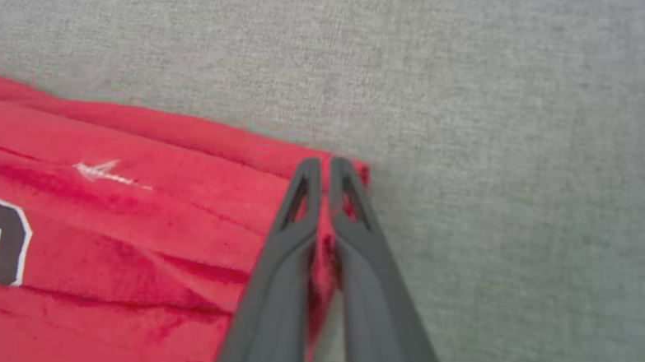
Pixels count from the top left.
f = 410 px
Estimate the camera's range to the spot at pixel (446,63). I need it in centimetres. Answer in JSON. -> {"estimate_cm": 13.9}
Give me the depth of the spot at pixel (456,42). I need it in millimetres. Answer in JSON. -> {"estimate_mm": 139}
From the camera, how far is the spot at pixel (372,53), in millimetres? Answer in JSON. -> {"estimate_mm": 146}
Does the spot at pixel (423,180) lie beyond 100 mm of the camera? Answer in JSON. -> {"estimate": true}
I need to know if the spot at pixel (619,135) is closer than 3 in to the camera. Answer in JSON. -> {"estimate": false}
